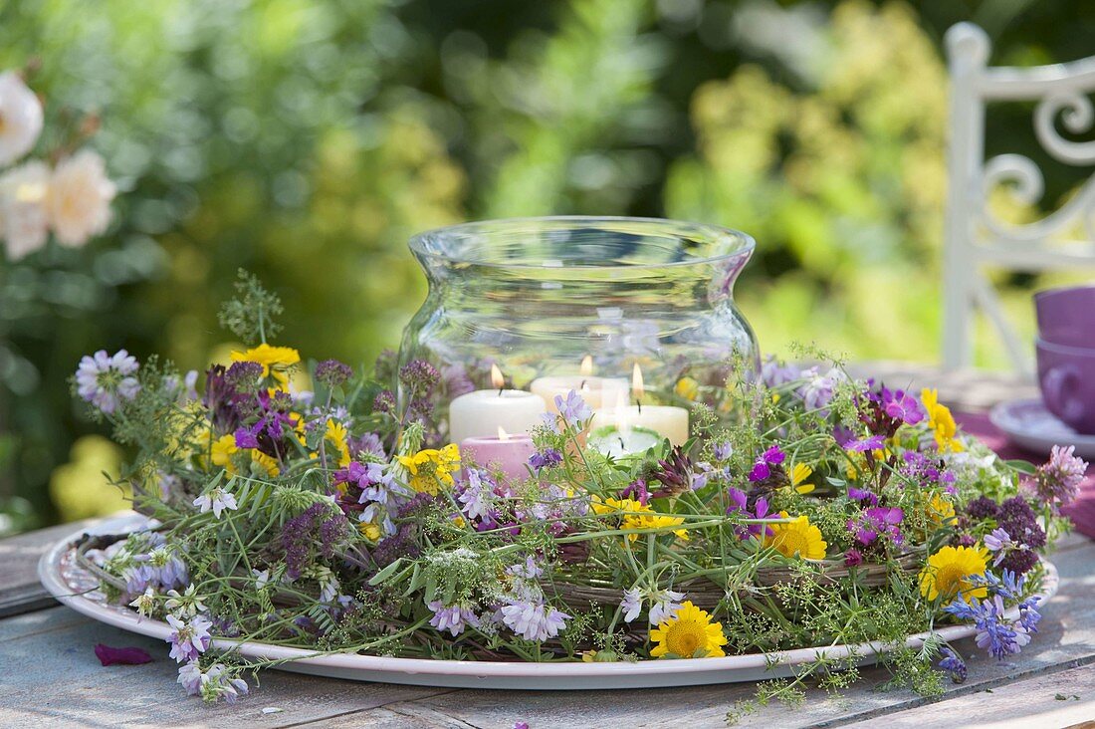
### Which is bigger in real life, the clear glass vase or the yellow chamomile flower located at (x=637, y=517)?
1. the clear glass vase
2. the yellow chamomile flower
1.

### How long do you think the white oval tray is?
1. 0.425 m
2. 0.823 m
1.

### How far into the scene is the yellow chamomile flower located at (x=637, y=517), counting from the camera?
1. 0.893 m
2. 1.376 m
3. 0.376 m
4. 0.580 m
1.

